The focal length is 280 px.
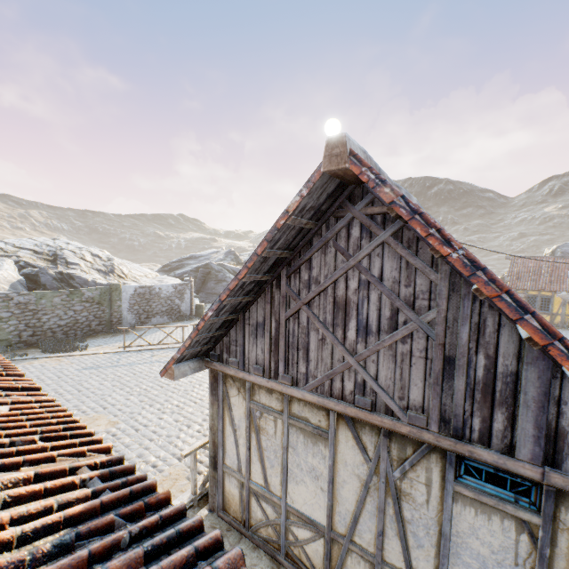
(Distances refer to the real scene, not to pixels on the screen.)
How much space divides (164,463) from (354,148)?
7.75m

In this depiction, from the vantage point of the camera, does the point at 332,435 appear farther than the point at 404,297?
Yes

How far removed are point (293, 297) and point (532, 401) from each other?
260cm

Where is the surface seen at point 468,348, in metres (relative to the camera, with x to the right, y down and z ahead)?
(1.77, 0.62, 2.74)

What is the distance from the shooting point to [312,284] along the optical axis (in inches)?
147

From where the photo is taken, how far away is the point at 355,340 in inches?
135

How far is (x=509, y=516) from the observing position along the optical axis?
286 cm

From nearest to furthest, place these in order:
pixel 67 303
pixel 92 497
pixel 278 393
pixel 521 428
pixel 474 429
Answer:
pixel 92 497 < pixel 521 428 < pixel 474 429 < pixel 278 393 < pixel 67 303

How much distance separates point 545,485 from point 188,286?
23.3 m

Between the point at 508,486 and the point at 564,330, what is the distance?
27.6m

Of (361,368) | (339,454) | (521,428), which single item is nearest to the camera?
(521,428)

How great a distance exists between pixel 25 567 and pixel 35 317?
741 inches

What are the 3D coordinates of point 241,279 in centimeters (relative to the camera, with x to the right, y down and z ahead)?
(-55, -6, 360)

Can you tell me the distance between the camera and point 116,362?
43.8ft

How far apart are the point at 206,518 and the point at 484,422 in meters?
5.30

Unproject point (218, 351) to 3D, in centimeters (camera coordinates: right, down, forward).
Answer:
(-113, 115, 486)

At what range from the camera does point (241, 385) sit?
4.94m

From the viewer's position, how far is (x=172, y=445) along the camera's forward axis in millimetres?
7449

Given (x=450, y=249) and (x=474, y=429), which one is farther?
(x=474, y=429)

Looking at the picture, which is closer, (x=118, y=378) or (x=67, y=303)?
(x=118, y=378)

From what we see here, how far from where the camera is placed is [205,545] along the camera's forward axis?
1.72 meters

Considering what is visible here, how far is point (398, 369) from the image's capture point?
3156 millimetres

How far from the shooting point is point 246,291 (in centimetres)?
397
